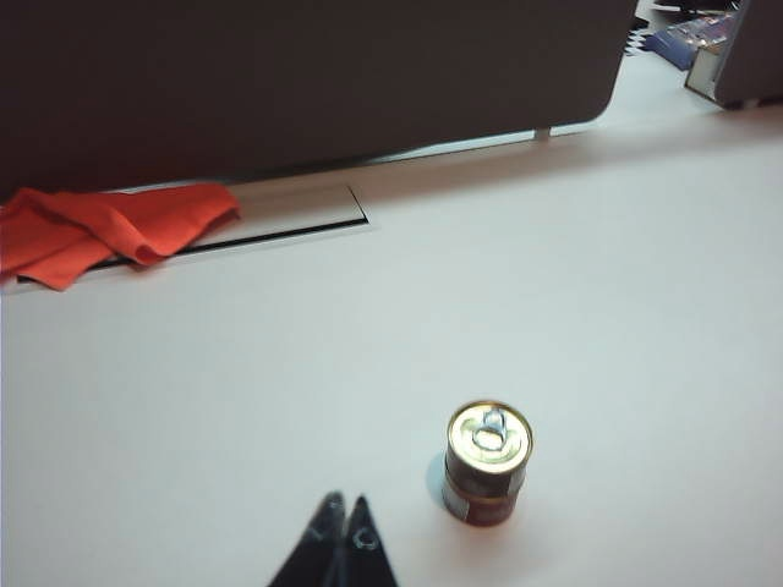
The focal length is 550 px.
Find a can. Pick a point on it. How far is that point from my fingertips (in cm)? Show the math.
Where the fingertips would meet: at (347, 517), depth ≈ 9.5 cm
Can: at (487, 434), depth ≈ 35.8 cm
Ahead = object depth - fingertip depth = 35.8 - 9.5 = 26.3 cm
Right of the fingertips ≈ 6.4 cm
Down from the fingertips ≈ 5.2 cm
Distance = sqrt(ahead^2 + right^2 + down^2) = sqrt(26.3^2 + 6.4^2 + 5.2^2) = 27.6 cm
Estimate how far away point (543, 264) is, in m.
0.61
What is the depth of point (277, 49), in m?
0.61
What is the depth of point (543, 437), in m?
0.44
